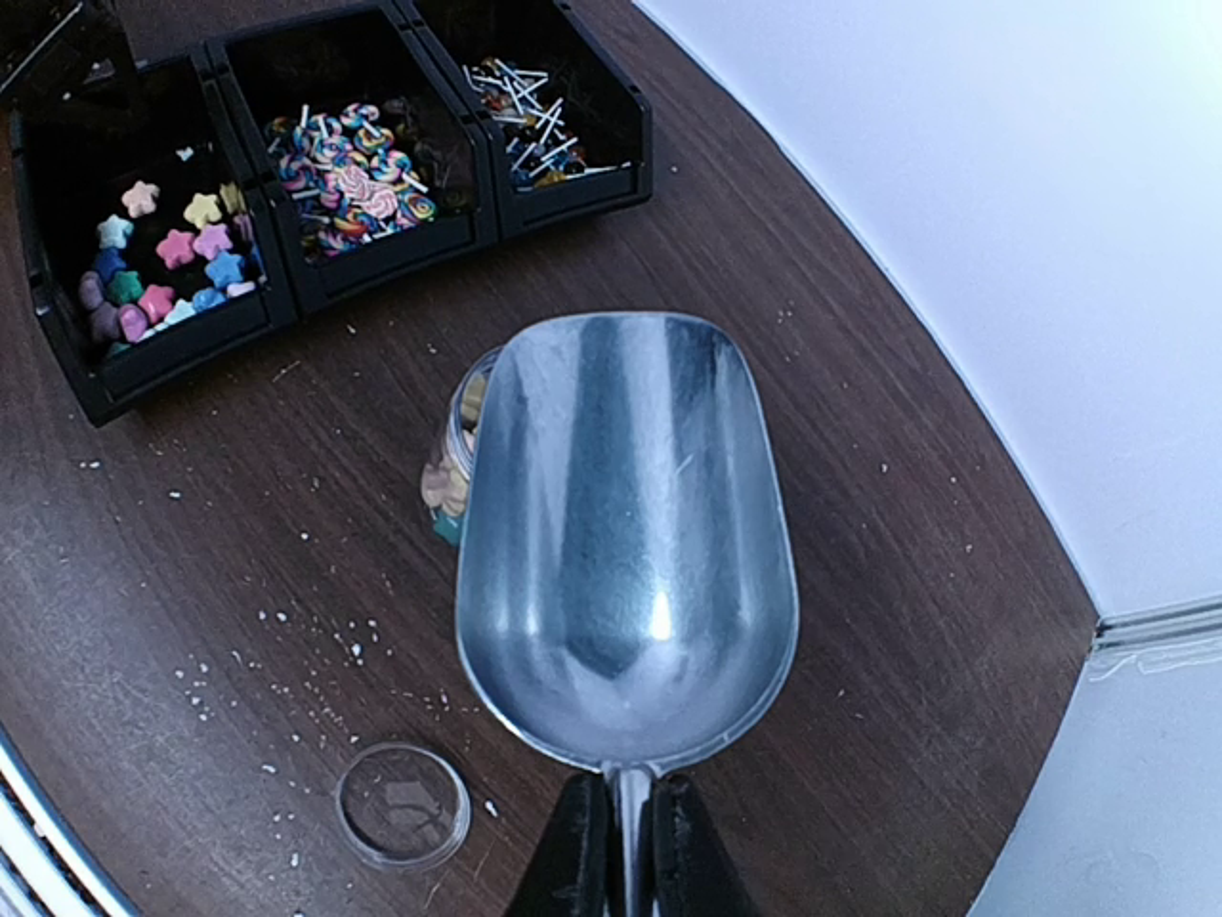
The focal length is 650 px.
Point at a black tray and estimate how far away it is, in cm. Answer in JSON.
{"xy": [325, 62], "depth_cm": 32.6}
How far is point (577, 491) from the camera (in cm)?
13.4
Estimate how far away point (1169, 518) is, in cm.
46.3
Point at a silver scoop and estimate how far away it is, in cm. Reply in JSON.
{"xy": [631, 591], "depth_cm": 12.5}
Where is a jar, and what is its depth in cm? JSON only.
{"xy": [443, 505], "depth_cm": 31.1}
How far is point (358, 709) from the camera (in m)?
0.28
